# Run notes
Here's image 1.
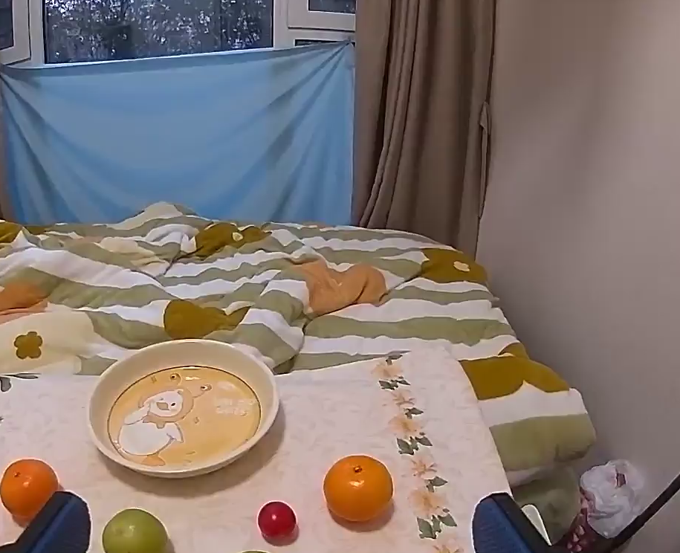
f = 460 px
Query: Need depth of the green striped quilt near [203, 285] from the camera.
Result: 110.3 cm
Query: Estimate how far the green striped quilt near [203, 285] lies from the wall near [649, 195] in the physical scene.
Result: 103.7 cm
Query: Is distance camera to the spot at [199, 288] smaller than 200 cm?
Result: yep
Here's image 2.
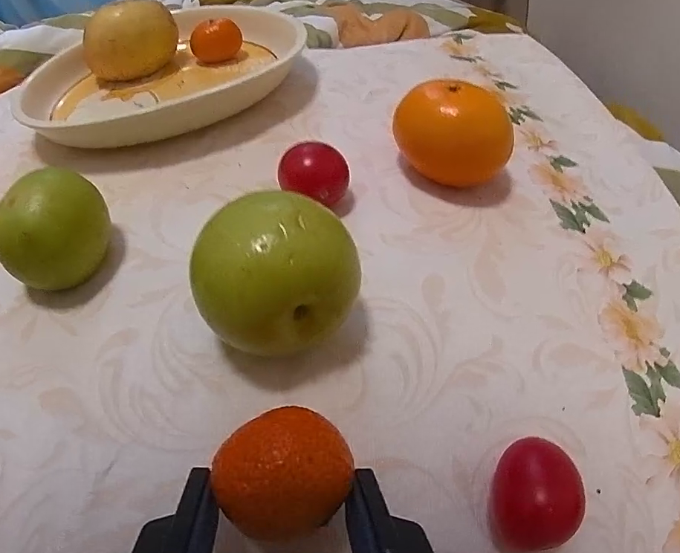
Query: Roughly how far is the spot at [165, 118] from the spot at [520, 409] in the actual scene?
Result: 20.9 cm
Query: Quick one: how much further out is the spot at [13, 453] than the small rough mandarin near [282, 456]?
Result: 3.0 cm
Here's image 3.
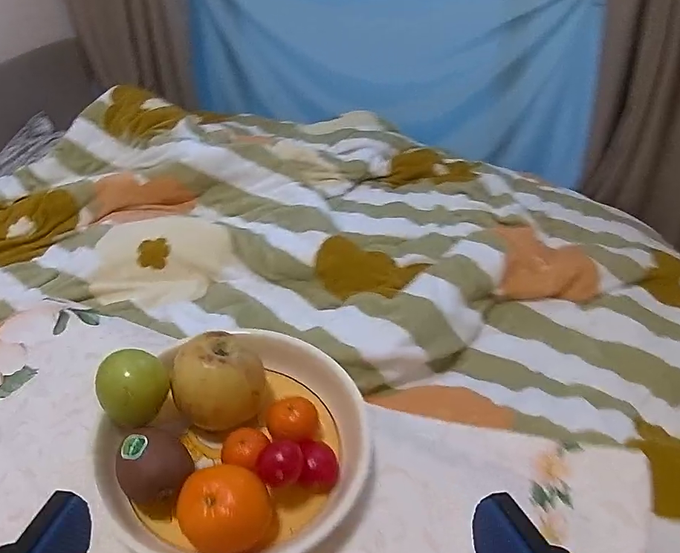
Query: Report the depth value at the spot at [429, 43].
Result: 127.3 cm
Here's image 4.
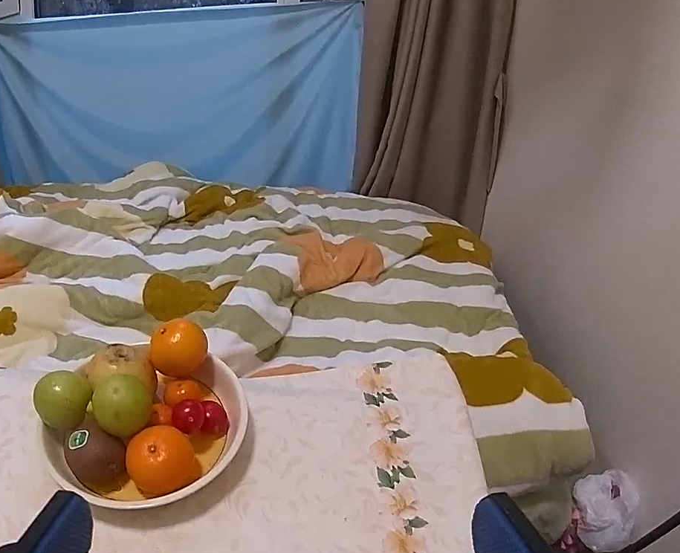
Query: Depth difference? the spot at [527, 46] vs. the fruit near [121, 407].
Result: 82.1 cm
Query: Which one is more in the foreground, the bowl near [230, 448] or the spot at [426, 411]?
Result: the bowl near [230, 448]
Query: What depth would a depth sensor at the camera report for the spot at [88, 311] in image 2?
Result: 16.6 cm
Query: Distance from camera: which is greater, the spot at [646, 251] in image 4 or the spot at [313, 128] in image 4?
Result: the spot at [313, 128] in image 4
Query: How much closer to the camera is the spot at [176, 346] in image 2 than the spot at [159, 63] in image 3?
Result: 123.5 cm
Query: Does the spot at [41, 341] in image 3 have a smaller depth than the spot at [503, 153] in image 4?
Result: yep
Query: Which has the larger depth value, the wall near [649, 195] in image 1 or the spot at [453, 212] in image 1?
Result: the spot at [453, 212] in image 1
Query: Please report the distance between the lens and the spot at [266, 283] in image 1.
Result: 108.8 cm
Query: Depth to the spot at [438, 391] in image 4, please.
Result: 48.1 cm
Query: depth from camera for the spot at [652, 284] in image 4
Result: 71.3 cm
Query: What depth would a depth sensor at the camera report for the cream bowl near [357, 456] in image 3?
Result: 28.5 cm
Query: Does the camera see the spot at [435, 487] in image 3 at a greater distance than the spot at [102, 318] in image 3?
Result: nope
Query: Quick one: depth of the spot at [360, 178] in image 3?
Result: 107.8 cm
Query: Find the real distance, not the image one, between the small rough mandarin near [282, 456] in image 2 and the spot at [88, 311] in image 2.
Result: 11.9 cm
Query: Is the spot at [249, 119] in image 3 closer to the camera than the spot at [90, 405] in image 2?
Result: nope
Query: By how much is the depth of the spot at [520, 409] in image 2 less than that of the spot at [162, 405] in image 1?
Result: 30.2 cm
